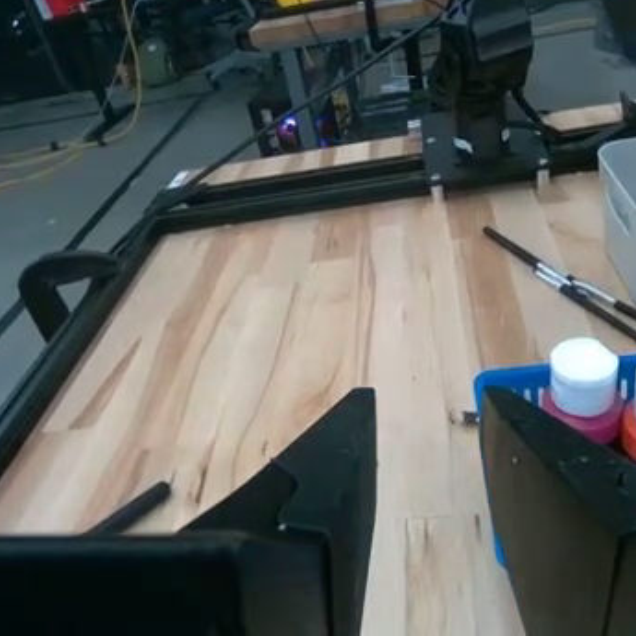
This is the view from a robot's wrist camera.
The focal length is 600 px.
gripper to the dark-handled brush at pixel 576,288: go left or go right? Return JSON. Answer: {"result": "right"}
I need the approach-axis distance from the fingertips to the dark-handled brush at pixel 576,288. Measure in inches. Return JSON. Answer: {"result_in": 13.0}
